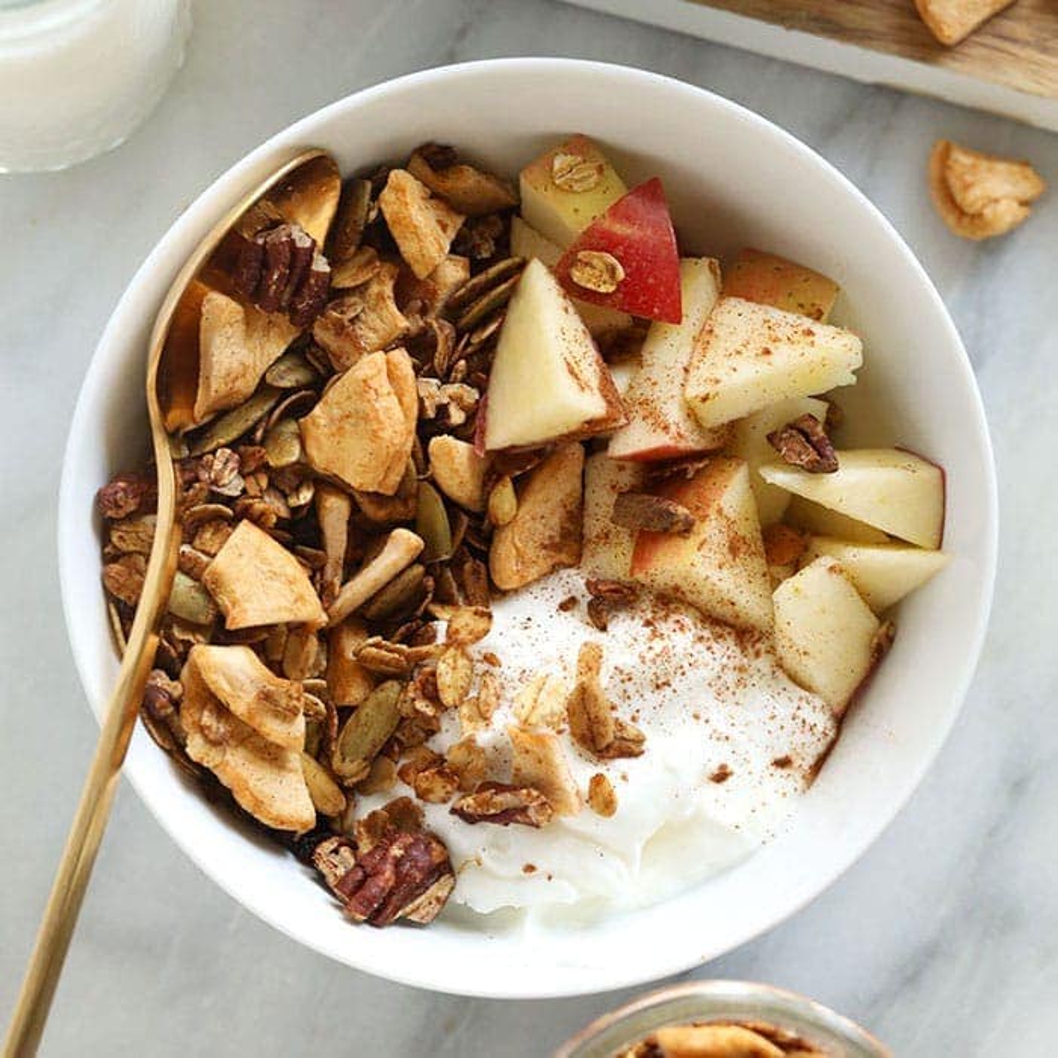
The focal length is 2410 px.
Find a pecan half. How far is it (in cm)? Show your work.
Location: (505, 806)
Endpoints: (454, 804), (552, 809)
Span in pixels = √((552 - 454)² + (809 - 804)²) = 98 px
Physical span ≈ 1.6 cm
Distance = focal length · physical span / span in pixels = 2410 · 1.6 / 98 = 39.3 cm
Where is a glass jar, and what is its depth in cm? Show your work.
Location: (724, 1011)
Endpoints: (564, 1045), (890, 1054)
Span in pixels = √((890 - 564)² + (1054 - 1045)²) = 326 px
Physical span ≈ 5.4 cm
Distance = focal length · physical span / span in pixels = 2410 · 5.4 / 326 = 39.9 cm
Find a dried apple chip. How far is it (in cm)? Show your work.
Location: (260, 582)
Endpoints: (216, 553), (322, 623)
Span in pixels = √((322 - 216)² + (623 - 553)²) = 127 px
Physical span ≈ 2.1 cm
Distance = focal length · physical span / span in pixels = 2410 · 2.1 / 127 = 39.9 cm
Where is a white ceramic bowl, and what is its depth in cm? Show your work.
Location: (709, 218)
Endpoints: (505, 989), (686, 89)
Span in pixels = √((686 - 505)² + (989 - 89)²) = 918 px
Physical span ≈ 15.6 cm
Distance = focal length · physical span / span in pixels = 2410 · 15.6 / 918 = 41.0 cm
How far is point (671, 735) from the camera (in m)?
0.411
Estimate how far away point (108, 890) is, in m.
0.451
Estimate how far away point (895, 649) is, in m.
0.424
